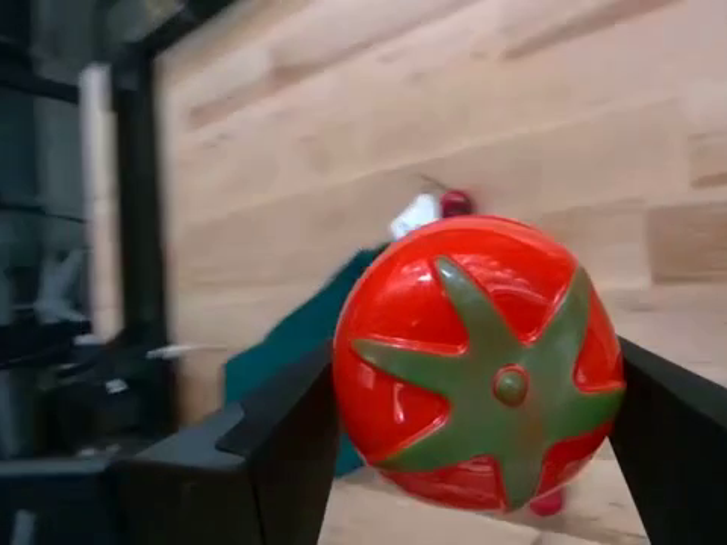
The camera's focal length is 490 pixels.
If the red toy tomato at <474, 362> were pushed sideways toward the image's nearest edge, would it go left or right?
right
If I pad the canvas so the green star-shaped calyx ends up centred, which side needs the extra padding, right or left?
right
